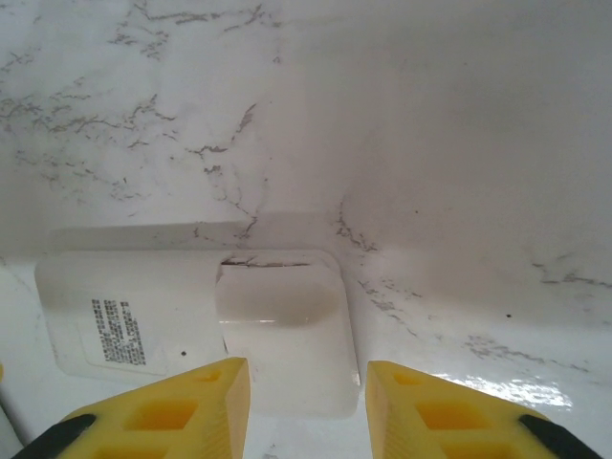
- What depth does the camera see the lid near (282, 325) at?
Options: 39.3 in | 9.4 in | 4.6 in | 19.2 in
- 4.6 in
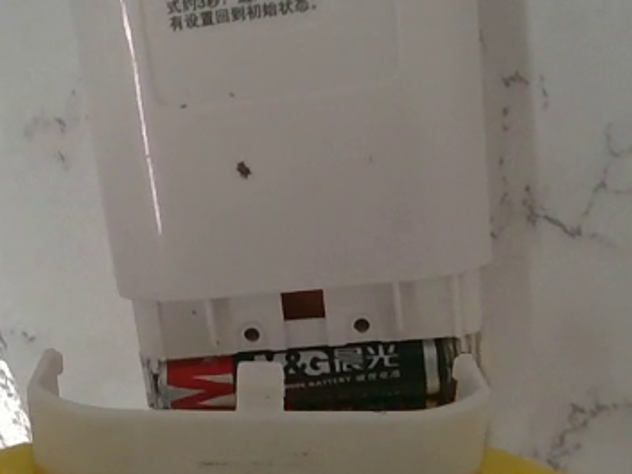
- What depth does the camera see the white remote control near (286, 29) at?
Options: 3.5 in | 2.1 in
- 3.5 in
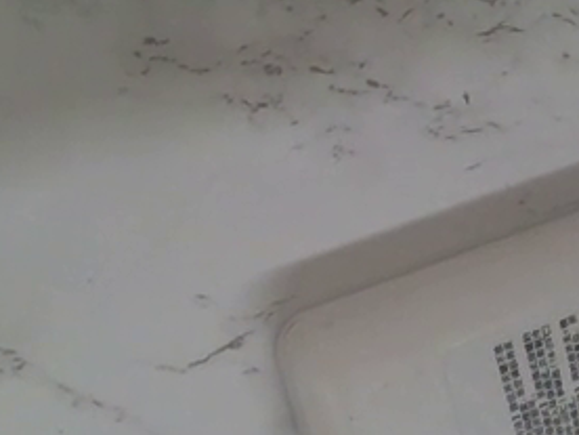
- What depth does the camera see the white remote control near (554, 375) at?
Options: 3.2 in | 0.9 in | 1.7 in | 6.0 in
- 6.0 in
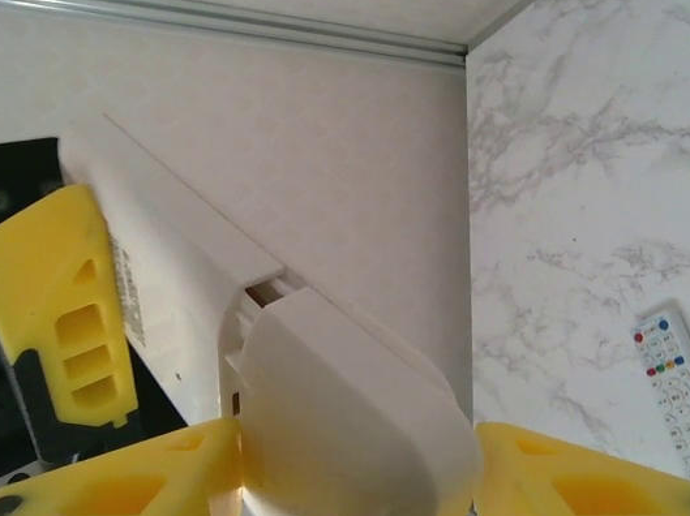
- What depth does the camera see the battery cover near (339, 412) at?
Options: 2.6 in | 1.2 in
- 2.6 in
